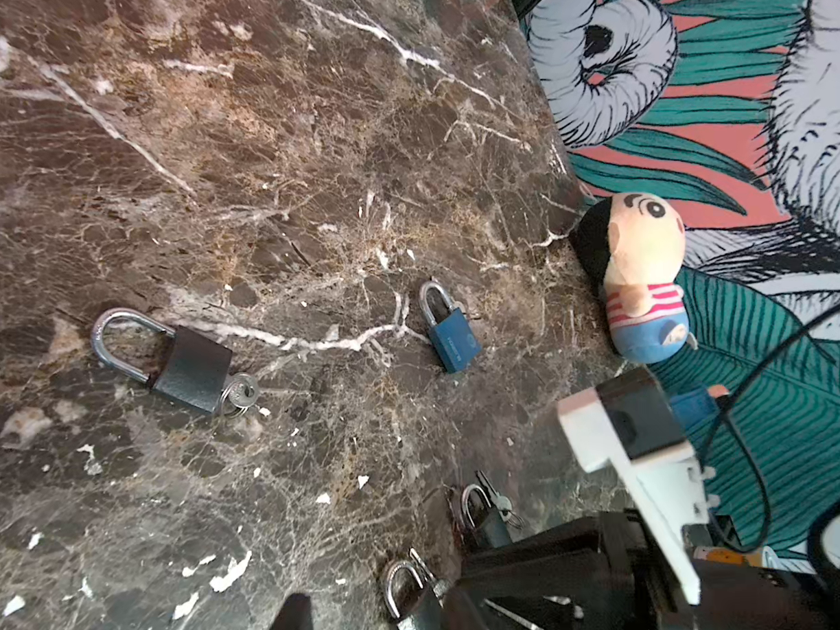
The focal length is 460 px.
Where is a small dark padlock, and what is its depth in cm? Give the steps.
Location: (193, 379)
Opposite edges: (160, 392), (189, 329)
Apparent size = √((189 − 160)² + (392 − 329)²) = 69 px
Physical size ≈ 3.0 cm
Distance = focal length × physical size / apparent size = 460 × 3.0 / 69 = 20.0 cm
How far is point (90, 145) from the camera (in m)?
0.222
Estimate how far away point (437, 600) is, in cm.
26.5
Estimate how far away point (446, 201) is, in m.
0.397
